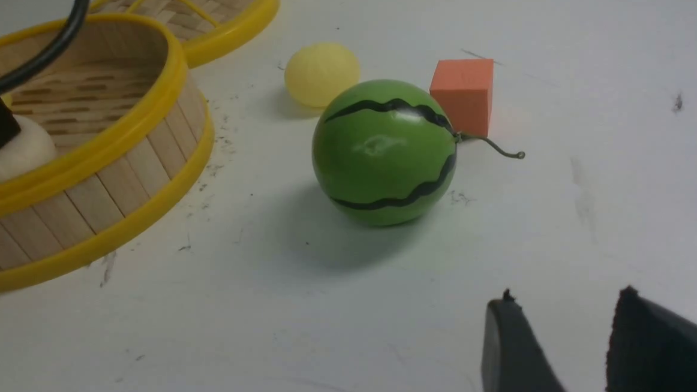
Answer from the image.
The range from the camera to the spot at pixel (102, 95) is 16.3 in.
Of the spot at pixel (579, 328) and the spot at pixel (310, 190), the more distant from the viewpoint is the spot at pixel (310, 190).
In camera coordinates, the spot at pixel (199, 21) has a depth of 19.5 in.
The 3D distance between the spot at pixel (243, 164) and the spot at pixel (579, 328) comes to 9.1 in.
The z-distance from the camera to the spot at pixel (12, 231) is 11.7 in.
